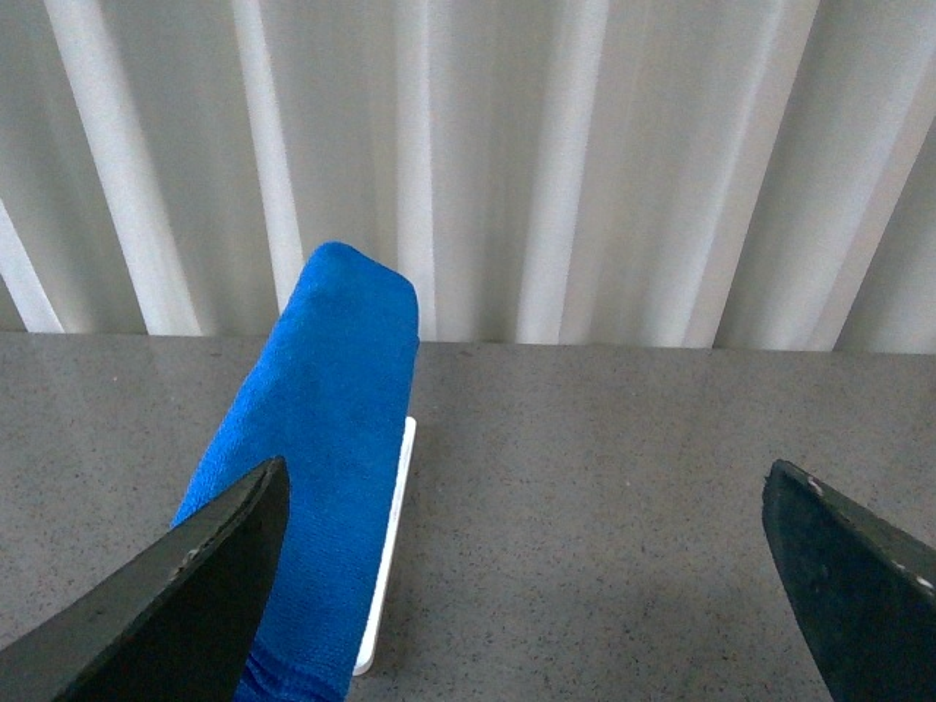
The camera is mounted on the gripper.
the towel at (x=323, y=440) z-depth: 28.8 cm
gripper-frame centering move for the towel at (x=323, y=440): 7.9 cm left and 10.9 cm down
